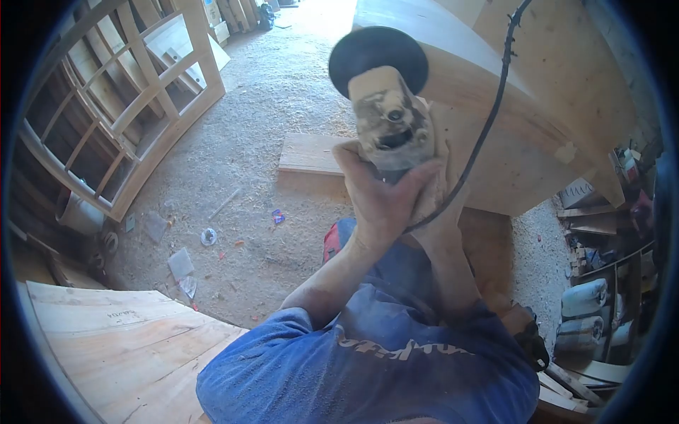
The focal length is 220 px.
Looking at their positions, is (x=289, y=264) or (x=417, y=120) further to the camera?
(x=289, y=264)

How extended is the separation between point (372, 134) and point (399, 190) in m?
0.066

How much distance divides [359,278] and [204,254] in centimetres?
84.7

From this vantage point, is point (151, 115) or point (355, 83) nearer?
point (355, 83)

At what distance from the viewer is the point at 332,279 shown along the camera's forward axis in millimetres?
310

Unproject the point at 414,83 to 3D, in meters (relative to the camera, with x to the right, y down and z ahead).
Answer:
(0.087, -0.146, 0.210)

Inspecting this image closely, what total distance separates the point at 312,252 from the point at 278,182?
0.372 metres

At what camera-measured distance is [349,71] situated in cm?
19.6

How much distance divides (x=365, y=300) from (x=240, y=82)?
1560 mm

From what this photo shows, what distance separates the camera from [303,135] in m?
1.086

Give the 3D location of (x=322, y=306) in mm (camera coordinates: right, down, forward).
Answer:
(-28, 159, 326)

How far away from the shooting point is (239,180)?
985mm

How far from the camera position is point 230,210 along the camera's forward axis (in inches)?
36.67

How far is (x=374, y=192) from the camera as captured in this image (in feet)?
0.759

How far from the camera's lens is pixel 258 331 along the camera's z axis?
0.838 feet

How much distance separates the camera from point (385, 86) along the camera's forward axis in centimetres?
15.9

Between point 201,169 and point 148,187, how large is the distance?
0.384m

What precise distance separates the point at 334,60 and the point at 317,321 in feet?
1.242

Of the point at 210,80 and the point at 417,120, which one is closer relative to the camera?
the point at 417,120

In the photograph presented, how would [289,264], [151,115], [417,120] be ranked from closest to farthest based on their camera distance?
[417,120]
[289,264]
[151,115]

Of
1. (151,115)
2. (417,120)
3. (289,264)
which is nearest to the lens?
(417,120)

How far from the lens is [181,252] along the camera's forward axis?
82.7 centimetres

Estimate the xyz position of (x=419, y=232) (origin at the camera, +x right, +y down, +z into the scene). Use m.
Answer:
(0.103, 0.030, 0.265)
